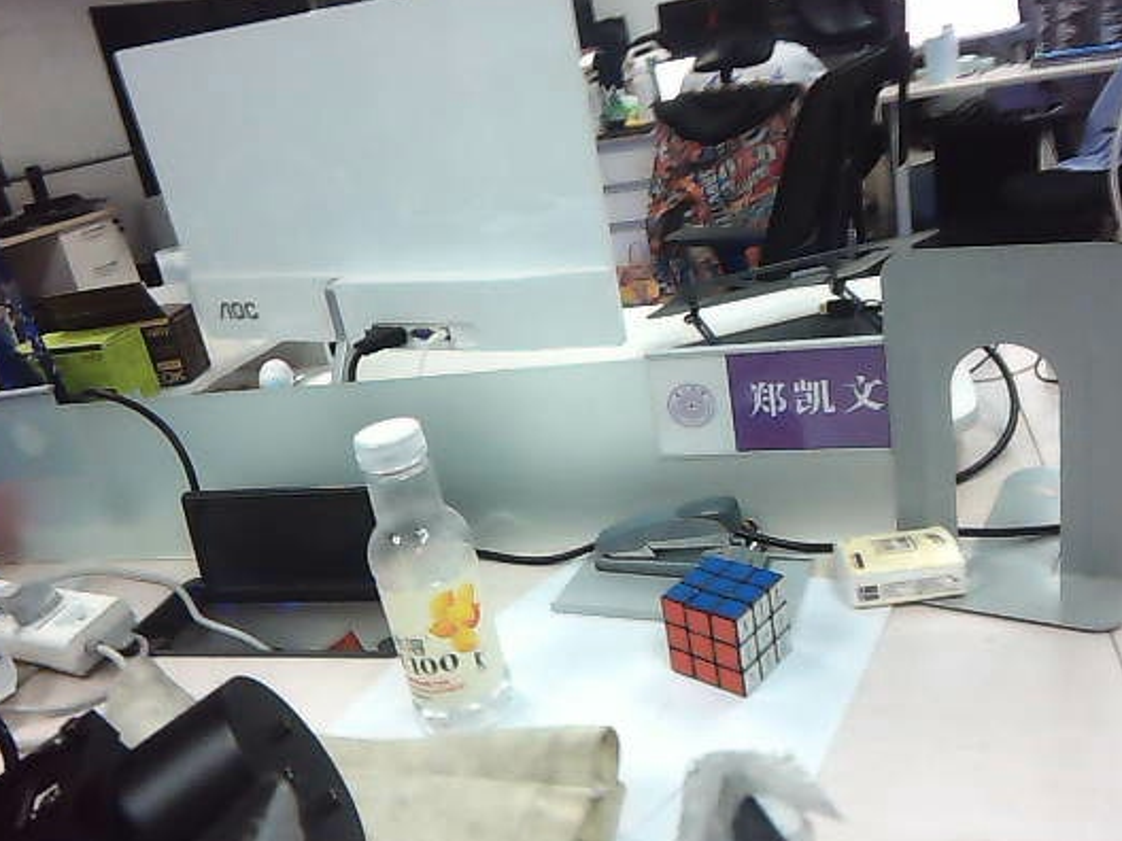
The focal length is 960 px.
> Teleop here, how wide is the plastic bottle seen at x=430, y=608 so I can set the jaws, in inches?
2.4
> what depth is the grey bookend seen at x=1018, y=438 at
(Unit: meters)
0.865
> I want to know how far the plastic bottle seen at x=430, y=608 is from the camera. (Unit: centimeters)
58.1
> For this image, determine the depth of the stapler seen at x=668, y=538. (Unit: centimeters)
73.6
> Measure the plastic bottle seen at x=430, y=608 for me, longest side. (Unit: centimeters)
19.5
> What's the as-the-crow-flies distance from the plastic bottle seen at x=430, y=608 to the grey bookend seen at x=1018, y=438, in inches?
22.2
